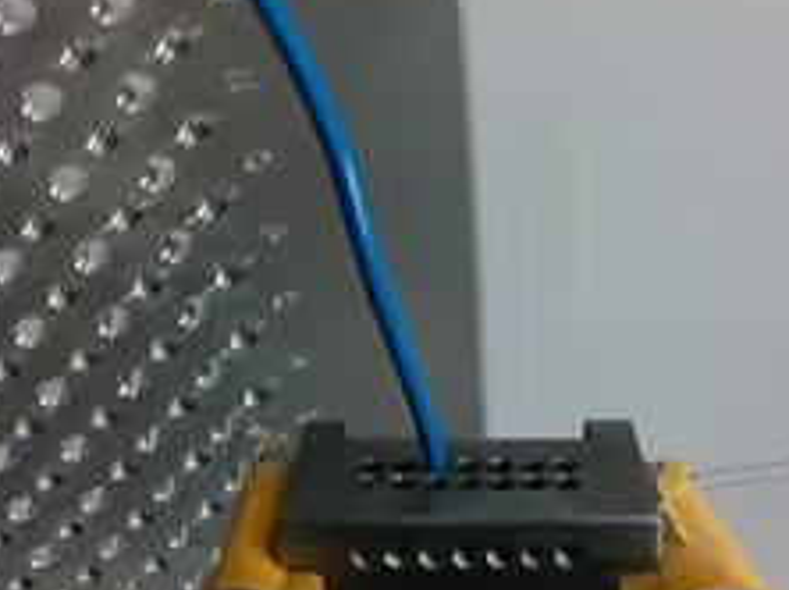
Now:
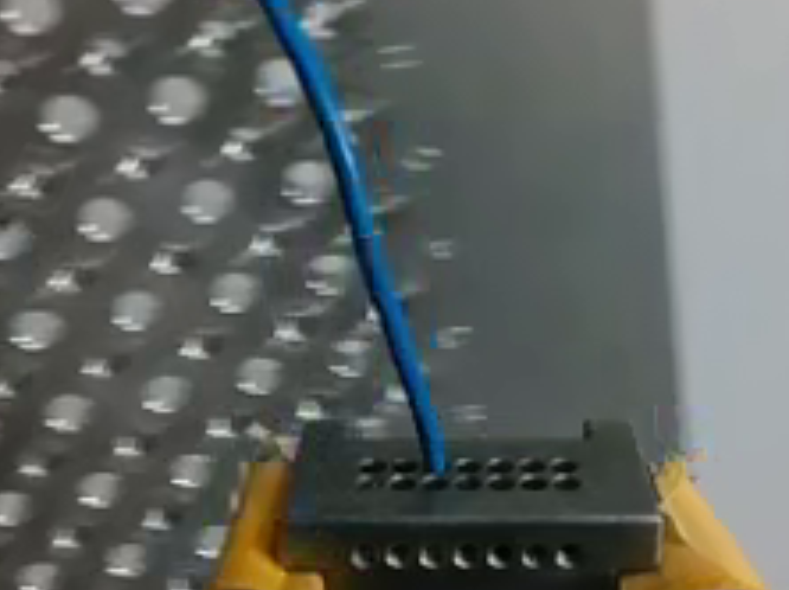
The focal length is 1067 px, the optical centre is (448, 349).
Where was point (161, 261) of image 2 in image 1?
[26, 227]
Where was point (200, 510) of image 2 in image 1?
[65, 424]
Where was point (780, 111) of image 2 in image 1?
[570, 136]
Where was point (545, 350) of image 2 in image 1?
[362, 316]
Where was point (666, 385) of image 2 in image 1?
[466, 350]
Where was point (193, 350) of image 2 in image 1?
[56, 298]
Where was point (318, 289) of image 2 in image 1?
[164, 258]
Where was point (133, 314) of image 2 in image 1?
[2, 268]
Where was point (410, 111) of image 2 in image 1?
[243, 121]
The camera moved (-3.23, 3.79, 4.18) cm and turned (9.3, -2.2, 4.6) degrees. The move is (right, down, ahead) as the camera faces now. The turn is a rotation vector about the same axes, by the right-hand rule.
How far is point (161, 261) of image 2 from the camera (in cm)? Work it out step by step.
Same point in image 1: (26, 227)
Lens distortion: small
Without the rotation = (26, 227) rotated by (-9.3, 2.2, -4.6) degrees = (72, 433)
Parallax in y = 433 − 261 = 172 px
Pixels from centre = 433 − 349 = 84 px
Depth = (focal length × move down − pixels from centre × move ahead) ÷ parallax = (1067 × 3.79 − 84 × 4.18) ÷ 172 = (4043.93 − 351.12) ÷ 172 = 3692.81 ÷ 172 = 21.5 cm
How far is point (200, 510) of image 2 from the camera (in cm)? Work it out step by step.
Same point in image 1: (65, 424)
Lens distortion: small
Without the rotation = (65, 424) rotated by (-9.3, 2.2, -4.6) degrees = (115, 629)
Parallax in y = 629 − 510 = 119 px
Pixels from centre = 629 − 349 = 280 px
Depth = (focal length × move down − pixels from centre × move ahead) ÷ parallax = (1067 × 3.79 − 280 × 4.18) ÷ 119 = (4043.93 − 1170.4) ÷ 119 = 2873.53 ÷ 119 = 24.1 cm
